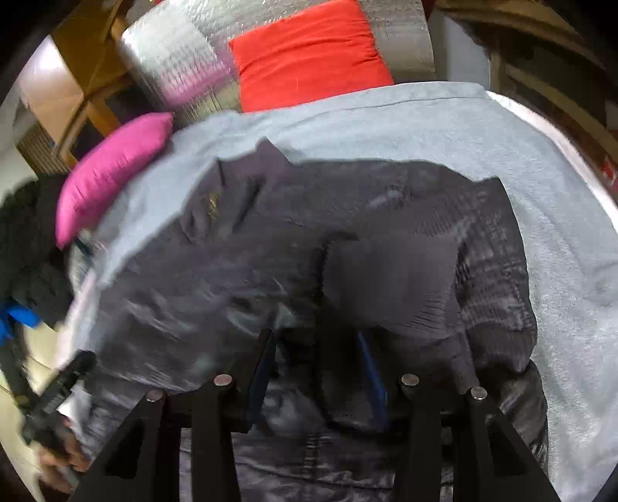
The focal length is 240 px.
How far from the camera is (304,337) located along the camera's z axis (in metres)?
0.13

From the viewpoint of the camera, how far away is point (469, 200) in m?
0.12

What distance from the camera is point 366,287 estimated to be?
0.13 meters

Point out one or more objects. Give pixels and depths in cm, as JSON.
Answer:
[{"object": "ribbed cuff", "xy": [390, 285], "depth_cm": 12.3}]

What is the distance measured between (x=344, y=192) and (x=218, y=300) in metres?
0.13

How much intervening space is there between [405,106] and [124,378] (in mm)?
494

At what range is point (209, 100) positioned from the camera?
64.8 cm

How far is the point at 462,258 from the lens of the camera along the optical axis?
0.12 m

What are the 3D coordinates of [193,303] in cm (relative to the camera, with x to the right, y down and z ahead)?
(-9.2, 2.4, 16.6)

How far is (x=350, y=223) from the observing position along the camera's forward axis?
0.16 meters

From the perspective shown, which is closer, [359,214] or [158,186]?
[359,214]

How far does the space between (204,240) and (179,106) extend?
2.748ft

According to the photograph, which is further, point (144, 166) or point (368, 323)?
point (144, 166)

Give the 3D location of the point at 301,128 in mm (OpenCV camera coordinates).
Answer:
(-19, -234, 338)

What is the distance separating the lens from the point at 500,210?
0.350ft

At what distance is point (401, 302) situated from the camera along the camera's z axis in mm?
118

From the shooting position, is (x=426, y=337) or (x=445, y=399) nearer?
(x=445, y=399)

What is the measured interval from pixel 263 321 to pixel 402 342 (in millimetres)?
79
